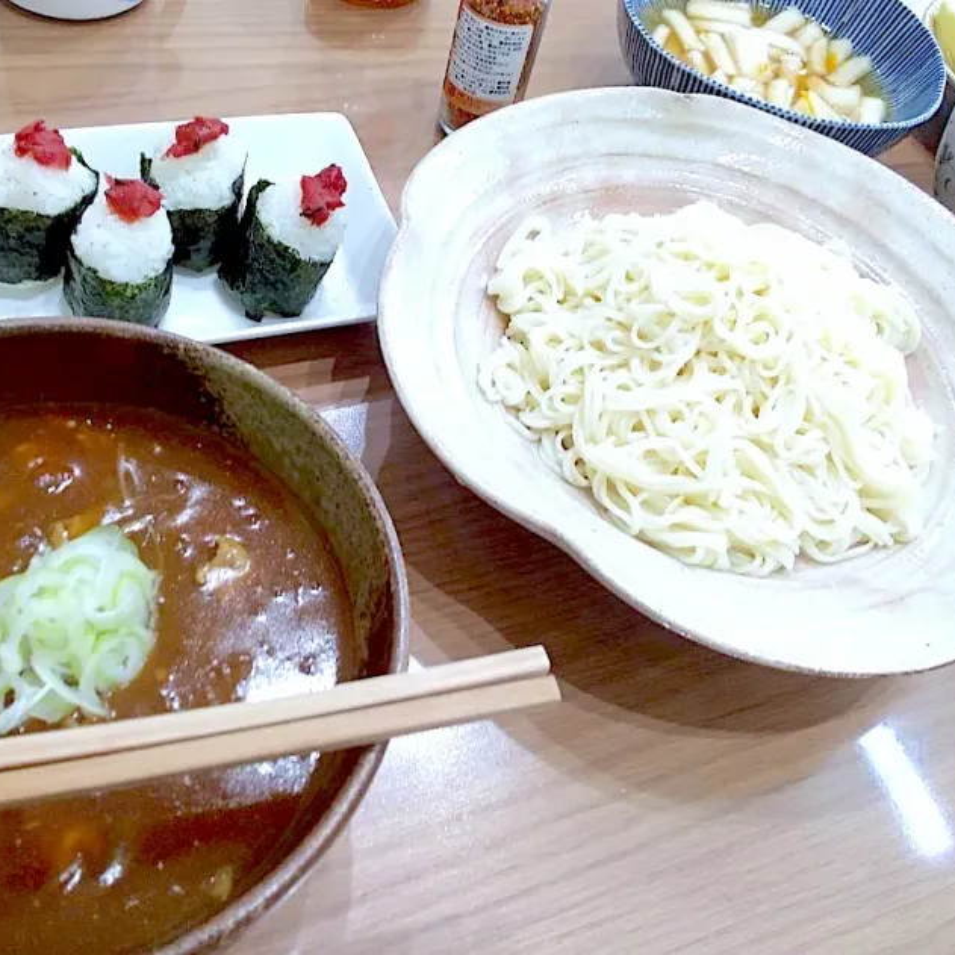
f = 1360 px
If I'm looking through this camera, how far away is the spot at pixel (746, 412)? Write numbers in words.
forty-eight centimetres

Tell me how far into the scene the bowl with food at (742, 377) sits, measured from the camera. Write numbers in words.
forty-nine centimetres

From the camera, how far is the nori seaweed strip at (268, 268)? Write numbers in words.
forty-six centimetres

